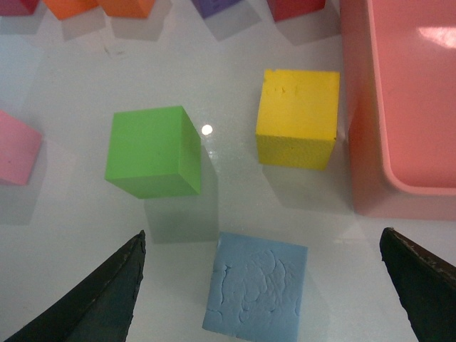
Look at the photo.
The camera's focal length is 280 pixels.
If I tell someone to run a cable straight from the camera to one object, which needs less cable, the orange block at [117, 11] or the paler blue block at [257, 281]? The paler blue block.
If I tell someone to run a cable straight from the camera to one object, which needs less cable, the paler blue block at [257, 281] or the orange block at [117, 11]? The paler blue block.
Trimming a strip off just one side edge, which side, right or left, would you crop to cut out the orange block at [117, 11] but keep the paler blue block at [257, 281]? Left.
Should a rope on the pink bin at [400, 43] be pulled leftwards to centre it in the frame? Yes.
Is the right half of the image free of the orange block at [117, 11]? Yes.
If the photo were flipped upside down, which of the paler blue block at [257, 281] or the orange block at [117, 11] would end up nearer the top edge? The paler blue block.
